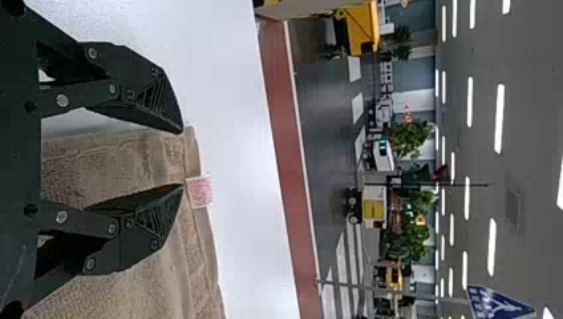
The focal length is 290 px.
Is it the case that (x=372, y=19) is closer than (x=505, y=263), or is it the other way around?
(x=372, y=19)

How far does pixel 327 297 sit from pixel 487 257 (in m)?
4.50

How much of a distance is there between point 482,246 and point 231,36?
8062 millimetres

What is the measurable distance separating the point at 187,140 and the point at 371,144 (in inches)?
306.11

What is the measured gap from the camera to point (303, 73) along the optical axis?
3.32 metres

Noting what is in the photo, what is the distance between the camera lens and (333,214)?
174.62 inches

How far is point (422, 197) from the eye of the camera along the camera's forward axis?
485.53 inches

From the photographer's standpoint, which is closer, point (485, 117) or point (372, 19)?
point (372, 19)

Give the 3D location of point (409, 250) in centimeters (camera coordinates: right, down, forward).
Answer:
(429.3, 309.5, 959.5)

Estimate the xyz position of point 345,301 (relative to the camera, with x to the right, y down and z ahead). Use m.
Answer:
(1.109, 2.464, 4.937)

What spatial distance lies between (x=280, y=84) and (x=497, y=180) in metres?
5.12

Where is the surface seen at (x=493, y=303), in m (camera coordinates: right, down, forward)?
(1.934, 1.330, 2.602)

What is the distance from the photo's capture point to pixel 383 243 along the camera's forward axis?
10.15 m

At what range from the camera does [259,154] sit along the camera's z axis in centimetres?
37.8

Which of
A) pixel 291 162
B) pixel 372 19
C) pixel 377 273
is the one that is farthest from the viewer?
pixel 377 273

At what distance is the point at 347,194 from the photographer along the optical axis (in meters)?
5.46

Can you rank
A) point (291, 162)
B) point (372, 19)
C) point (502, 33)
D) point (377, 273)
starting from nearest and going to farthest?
point (291, 162) < point (372, 19) < point (502, 33) < point (377, 273)

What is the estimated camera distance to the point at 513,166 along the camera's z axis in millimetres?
4686

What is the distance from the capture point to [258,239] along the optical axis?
1.210 feet

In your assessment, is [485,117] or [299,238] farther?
[485,117]

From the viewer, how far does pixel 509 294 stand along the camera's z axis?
4950 mm

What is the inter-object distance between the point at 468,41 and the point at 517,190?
465.9 centimetres

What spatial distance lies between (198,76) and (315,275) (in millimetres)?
3560
